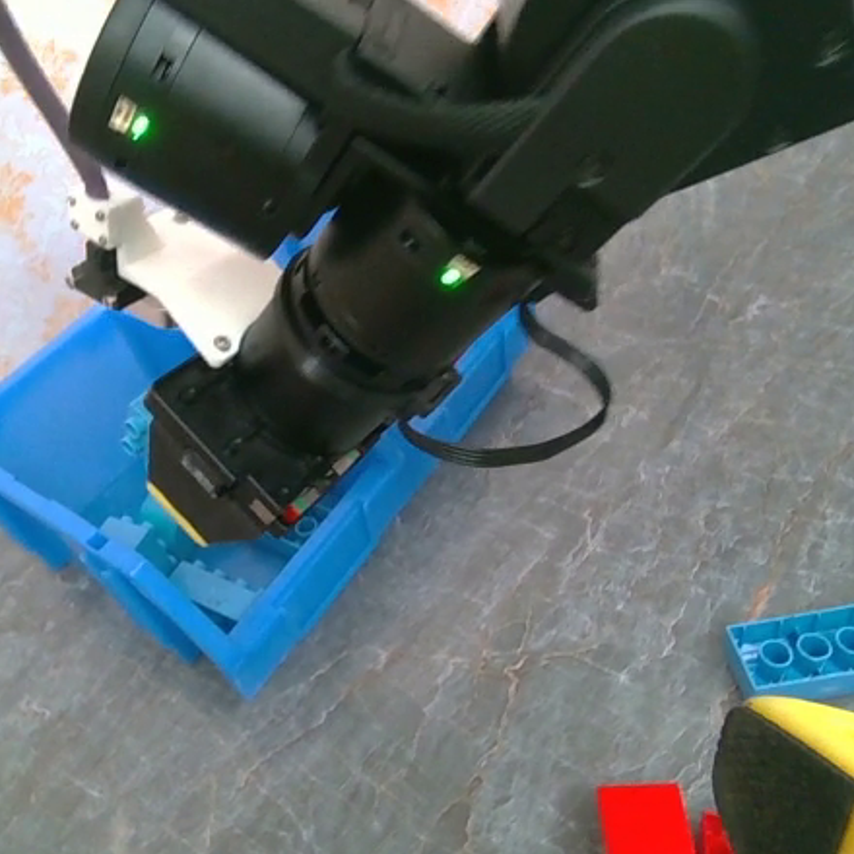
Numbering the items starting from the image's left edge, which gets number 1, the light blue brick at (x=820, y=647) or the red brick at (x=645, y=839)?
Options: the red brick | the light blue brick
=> the red brick
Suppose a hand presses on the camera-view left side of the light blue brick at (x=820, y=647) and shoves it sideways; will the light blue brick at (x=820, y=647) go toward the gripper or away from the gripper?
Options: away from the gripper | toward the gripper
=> away from the gripper
